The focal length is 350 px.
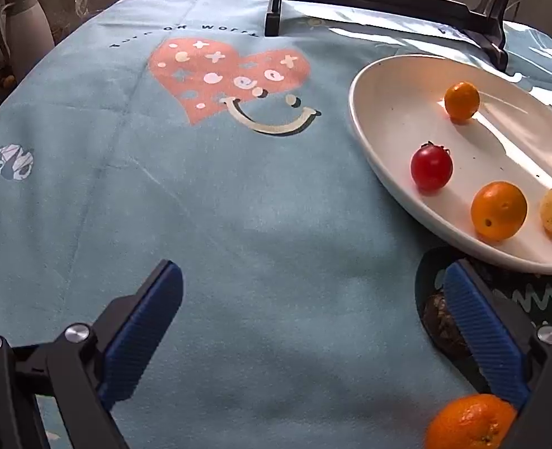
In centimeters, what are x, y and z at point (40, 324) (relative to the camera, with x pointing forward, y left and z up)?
(15.1, 12.9, -6.1)

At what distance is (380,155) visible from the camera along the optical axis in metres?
0.23

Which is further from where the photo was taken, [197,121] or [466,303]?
[197,121]

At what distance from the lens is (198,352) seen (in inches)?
6.22

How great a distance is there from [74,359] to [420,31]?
52.9cm

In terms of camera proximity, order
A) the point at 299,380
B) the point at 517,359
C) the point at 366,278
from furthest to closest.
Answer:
1. the point at 366,278
2. the point at 299,380
3. the point at 517,359

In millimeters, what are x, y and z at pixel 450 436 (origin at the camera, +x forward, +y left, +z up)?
(111, -68, -93)

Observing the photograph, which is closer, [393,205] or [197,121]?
[393,205]

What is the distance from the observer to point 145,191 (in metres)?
0.21

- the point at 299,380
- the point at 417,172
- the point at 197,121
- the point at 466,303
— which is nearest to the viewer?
the point at 466,303

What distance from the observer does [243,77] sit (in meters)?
0.29

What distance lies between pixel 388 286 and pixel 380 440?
87mm

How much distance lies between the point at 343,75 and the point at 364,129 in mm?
111

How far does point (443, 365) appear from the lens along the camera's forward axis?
158mm

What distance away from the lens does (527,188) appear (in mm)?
230

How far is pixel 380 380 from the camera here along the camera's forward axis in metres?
0.15

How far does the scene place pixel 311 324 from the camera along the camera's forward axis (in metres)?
0.17

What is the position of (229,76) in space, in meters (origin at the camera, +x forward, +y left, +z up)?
(0.289, 0.045, 0.132)

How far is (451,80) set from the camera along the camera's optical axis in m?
0.30

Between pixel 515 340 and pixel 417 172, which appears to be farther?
pixel 417 172

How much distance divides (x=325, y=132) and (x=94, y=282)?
0.649 feet

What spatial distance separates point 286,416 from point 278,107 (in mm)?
226
